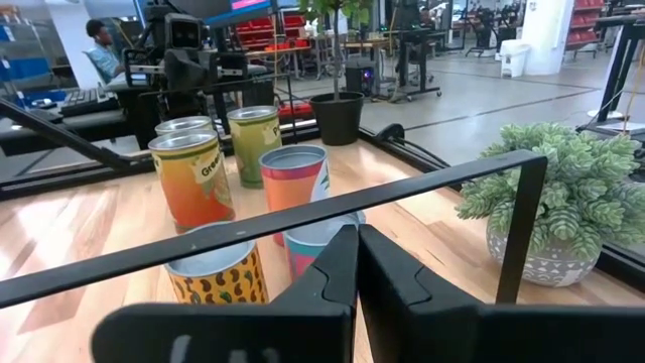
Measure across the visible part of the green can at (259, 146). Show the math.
Real size ≈ 6.6 cm
Endpoints: (234, 150), (281, 144)
Apparent size = √((281 - 234)² + (150 - 144)²) = 47 px
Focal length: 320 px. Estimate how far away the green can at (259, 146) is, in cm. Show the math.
Distance = focal length · real size / apparent size = 320 · 6.6 / 47 = 44.9 cm
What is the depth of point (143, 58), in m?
0.482
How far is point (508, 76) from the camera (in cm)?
453.3
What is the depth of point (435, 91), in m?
4.035
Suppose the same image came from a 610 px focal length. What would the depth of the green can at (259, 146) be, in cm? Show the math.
Distance = focal length · real size / apparent size = 610 · 6.6 / 47 = 85.7 cm
